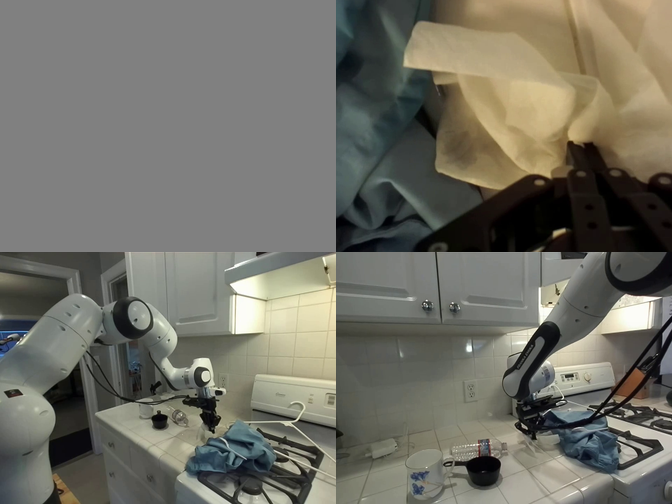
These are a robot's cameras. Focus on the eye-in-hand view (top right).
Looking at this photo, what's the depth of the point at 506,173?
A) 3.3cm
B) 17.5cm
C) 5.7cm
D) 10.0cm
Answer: B
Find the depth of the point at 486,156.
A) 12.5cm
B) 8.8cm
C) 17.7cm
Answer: C
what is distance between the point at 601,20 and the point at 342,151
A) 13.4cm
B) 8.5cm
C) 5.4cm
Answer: A
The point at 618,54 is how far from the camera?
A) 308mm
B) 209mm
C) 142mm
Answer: C
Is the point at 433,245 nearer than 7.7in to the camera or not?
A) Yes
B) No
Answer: A
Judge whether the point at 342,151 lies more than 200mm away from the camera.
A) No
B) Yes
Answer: A
